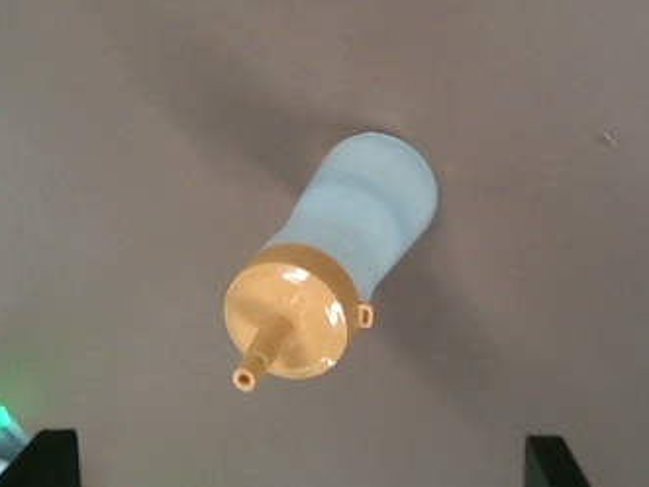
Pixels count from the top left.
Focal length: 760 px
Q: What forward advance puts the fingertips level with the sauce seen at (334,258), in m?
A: 0.123m
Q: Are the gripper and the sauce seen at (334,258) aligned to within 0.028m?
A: yes
